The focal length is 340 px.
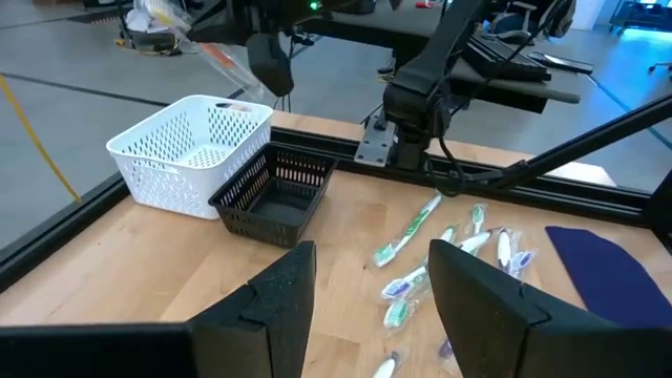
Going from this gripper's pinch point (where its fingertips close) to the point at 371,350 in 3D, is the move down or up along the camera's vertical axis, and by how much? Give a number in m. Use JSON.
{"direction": "down", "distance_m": 0.123}

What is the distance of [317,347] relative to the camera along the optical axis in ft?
0.997

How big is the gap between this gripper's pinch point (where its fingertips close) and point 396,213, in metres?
0.361

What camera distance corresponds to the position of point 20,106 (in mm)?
2487

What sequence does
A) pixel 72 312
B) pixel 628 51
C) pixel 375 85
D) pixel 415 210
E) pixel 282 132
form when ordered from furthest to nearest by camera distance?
pixel 628 51
pixel 375 85
pixel 282 132
pixel 415 210
pixel 72 312

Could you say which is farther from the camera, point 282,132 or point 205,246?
point 282,132

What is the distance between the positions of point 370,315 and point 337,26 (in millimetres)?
796

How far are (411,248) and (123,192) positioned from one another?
1.251ft

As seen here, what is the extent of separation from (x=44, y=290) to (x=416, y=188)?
0.458m

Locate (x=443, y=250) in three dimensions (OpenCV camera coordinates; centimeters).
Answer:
(3.0, 1.6, 9.6)

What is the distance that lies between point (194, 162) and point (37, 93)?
314.9cm

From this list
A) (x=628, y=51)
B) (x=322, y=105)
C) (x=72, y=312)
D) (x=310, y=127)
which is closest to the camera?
(x=72, y=312)

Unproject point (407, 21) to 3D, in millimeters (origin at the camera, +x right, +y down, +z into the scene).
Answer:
(181, -447, 885)

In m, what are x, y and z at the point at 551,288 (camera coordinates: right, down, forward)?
(0.236, 0.106, 0.374)

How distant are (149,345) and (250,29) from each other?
32.6 cm

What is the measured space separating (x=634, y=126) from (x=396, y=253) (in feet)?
1.084

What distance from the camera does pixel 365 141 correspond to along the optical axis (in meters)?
0.579

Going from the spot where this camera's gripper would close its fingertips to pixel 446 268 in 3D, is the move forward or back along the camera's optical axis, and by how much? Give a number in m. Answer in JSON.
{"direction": "back", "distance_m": 0.018}

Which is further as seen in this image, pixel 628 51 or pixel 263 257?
pixel 628 51

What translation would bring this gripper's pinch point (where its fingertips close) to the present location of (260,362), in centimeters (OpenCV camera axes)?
(-2.3, 0.9, -5.3)

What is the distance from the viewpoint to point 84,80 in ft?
9.728

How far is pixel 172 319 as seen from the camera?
315mm

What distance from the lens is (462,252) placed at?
0.308ft

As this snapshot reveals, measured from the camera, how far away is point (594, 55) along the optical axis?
163.26 inches

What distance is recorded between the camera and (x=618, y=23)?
432.4 centimetres

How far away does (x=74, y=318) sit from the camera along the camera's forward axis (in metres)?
0.309

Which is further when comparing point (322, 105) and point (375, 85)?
point (375, 85)
